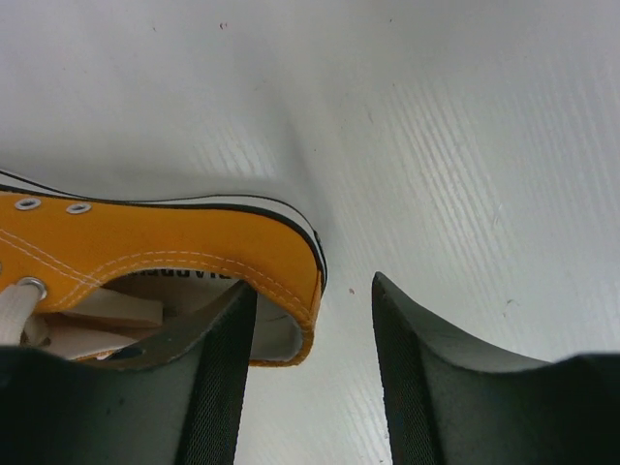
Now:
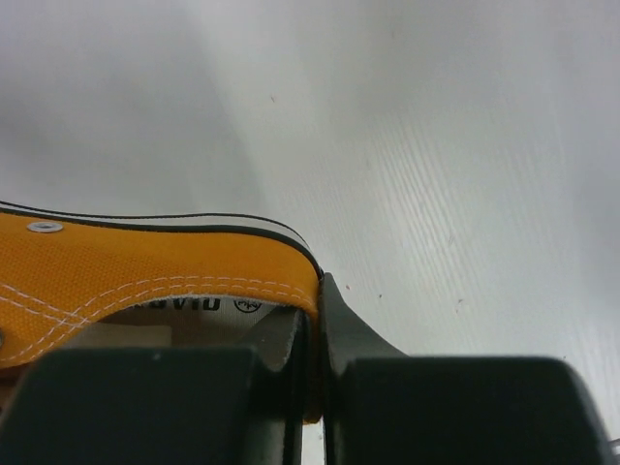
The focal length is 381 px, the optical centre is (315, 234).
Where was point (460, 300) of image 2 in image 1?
[509, 300]
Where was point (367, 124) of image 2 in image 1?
[363, 52]
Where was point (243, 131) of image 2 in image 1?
[182, 78]
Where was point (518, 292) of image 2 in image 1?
[593, 284]
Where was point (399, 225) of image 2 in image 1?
[419, 200]
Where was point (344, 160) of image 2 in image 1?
[332, 110]
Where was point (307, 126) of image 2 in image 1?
[274, 63]
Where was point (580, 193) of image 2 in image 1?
out of view
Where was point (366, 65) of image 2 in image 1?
out of view
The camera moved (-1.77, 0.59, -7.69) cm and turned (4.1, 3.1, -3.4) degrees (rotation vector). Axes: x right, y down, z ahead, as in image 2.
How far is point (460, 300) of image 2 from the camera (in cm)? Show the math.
Same point in image 1: (509, 300)
Lens distortion: small
Without the rotation = (509, 300) rotated by (-4.1, -3.1, 3.4) degrees = (482, 337)
Disparity in y = 337 - 300 = 37 px
Pixels from centre = 337 - 234 = 103 px
Depth = (focal length × move down - pixels from centre × move ahead) / disparity = (381 × 0.59 - 103 × (-7.69)) / 37 = (224.79 - (-792.07)) / 37 = 1016.86 / 37 = 27.5 cm
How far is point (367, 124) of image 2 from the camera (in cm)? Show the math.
Same point in image 1: (363, 52)
Lens distortion: small
Without the rotation = (363, 52) rotated by (-4.1, -3.1, 3.4) degrees = (351, 88)
Disparity in y = 88 - 124 = -36 px
Pixels from centre = 88 - 234 = -146 px
Depth = (focal length × move down - pixels from centre × move ahead) / disparity = (381 × 0.59 - (-146) × (-7.69)) / (-36) = (224.79 - 1122.74) / (-36) = -897.95 / (-36) = 24.9 cm
